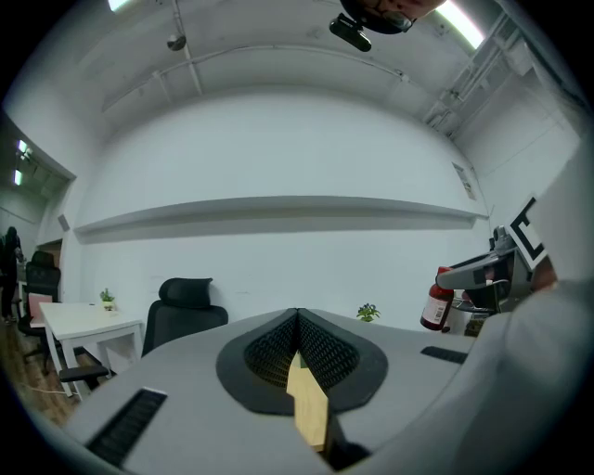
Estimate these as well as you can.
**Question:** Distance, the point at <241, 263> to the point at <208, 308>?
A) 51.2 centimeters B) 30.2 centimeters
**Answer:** B

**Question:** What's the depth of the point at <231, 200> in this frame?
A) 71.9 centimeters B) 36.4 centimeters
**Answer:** A

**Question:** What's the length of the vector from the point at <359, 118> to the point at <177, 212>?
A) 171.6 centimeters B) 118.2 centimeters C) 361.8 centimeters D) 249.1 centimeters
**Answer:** A

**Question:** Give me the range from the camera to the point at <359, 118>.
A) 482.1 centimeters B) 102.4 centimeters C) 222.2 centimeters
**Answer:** B

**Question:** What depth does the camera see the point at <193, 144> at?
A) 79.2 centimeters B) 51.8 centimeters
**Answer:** A

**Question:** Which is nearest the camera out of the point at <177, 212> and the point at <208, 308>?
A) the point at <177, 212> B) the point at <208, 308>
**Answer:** B

